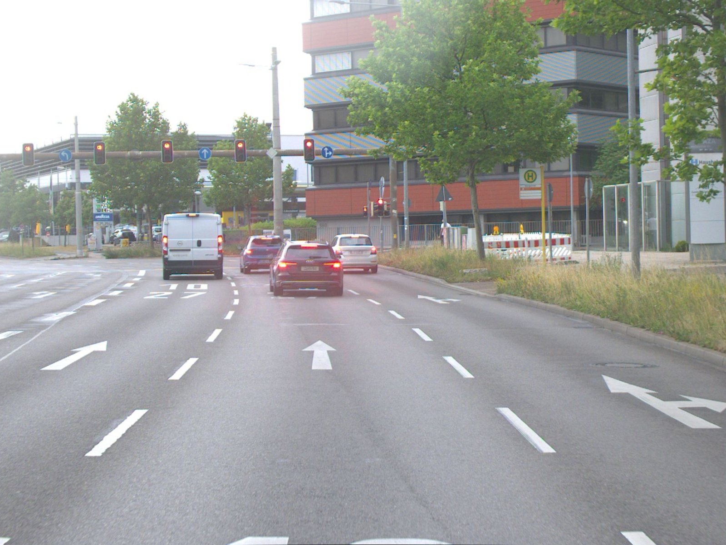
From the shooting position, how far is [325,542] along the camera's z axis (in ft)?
26.7

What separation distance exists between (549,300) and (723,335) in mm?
13648

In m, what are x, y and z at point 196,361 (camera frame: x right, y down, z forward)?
(-2.12, 1.12, 19.80)

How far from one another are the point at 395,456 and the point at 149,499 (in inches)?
101

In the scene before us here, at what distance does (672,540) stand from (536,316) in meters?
22.9

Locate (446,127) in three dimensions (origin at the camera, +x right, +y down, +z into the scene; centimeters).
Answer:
(264, -455, 4930)

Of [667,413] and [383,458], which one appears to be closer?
[383,458]

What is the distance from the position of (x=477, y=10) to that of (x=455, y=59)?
80.3 inches

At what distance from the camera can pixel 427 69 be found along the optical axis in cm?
4987

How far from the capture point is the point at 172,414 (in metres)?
14.1

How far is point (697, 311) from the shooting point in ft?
77.9

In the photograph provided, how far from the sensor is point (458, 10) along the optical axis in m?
50.1

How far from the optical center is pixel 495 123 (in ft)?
163

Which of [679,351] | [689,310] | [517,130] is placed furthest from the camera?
[517,130]

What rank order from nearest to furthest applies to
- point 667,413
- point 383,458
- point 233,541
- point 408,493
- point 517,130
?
1. point 233,541
2. point 408,493
3. point 383,458
4. point 667,413
5. point 517,130

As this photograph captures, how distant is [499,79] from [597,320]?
21668mm

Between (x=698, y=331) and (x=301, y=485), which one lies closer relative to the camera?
(x=301, y=485)

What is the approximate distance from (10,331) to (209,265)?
26.4 m

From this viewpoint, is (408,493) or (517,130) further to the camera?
(517,130)

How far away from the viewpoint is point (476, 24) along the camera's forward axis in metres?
51.3

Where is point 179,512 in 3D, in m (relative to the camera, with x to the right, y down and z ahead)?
(-1.07, 1.38, 9.01)

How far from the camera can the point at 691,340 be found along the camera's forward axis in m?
21.7

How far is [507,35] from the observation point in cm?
5060
